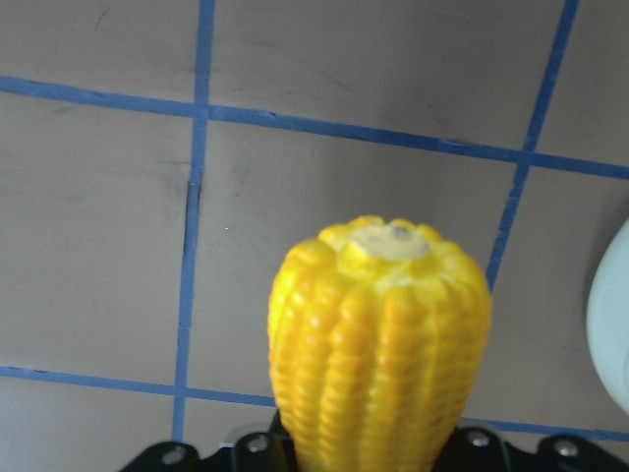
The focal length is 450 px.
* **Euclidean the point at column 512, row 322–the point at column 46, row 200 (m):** 0.380
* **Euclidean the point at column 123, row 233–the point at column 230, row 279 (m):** 0.089
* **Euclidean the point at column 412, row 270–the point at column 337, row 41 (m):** 0.260
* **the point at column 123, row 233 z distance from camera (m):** 0.349
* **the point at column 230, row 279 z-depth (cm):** 36.2
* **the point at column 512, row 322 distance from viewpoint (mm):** 378
